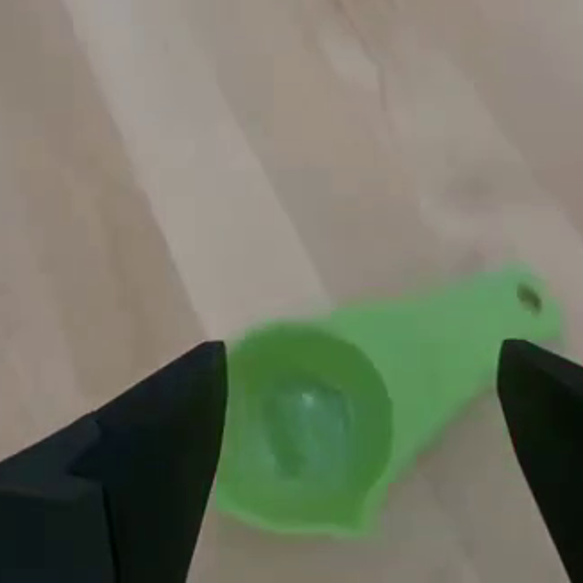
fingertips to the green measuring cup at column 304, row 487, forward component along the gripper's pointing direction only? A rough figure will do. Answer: Looks like 1 in.
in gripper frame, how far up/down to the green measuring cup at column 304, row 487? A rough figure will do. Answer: Shift 2 in down.
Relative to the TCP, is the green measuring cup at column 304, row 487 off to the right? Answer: no
